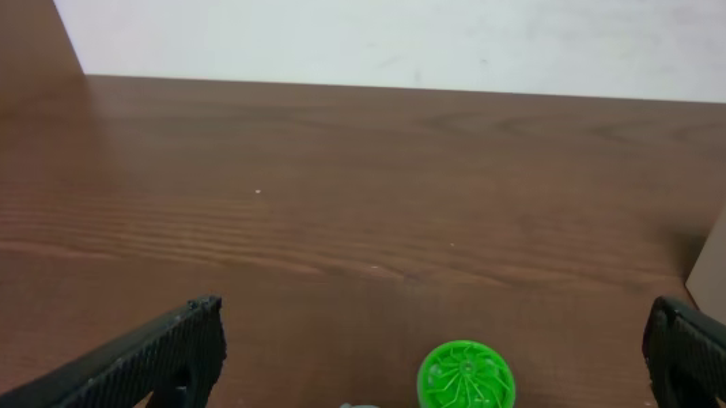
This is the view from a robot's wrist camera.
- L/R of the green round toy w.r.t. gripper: Right.
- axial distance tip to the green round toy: 3 in.
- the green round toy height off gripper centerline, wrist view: 5 in down.
